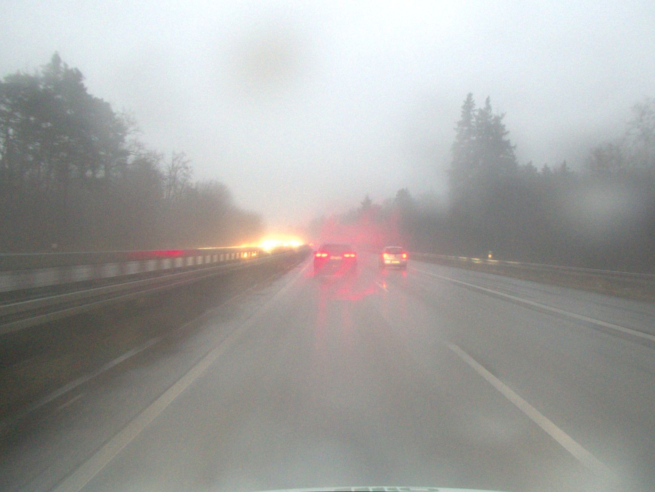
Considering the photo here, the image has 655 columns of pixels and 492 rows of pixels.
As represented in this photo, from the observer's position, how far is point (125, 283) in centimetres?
1263

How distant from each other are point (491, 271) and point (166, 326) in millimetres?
33892

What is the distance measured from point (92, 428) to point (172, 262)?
11.3 meters

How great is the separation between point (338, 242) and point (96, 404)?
20.7m

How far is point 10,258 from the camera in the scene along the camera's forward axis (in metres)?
7.74

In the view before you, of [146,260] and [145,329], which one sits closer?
[145,329]

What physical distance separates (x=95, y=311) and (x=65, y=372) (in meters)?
4.27

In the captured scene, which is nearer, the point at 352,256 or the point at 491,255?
the point at 352,256

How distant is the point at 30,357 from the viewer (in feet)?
25.9

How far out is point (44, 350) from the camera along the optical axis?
8.17m

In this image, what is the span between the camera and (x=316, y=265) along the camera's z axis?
88.3ft

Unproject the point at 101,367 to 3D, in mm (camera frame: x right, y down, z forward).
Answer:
(-2571, 1317, 7642)

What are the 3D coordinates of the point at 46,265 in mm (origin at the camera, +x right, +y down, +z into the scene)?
(-3556, 235, 8509)

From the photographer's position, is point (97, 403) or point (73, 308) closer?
point (97, 403)

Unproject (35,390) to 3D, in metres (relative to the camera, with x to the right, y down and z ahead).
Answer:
(-2.59, 1.22, 5.97)

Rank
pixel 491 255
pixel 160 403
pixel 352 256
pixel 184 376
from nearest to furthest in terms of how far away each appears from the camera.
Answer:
pixel 160 403 → pixel 184 376 → pixel 352 256 → pixel 491 255

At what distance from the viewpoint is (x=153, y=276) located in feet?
48.5

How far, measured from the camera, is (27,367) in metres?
7.51

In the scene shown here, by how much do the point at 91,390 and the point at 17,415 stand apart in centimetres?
166

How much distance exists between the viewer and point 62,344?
335 inches

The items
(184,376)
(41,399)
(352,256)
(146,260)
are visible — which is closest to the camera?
(41,399)

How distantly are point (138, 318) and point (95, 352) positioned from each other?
3.56 m

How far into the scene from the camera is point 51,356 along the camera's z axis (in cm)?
808
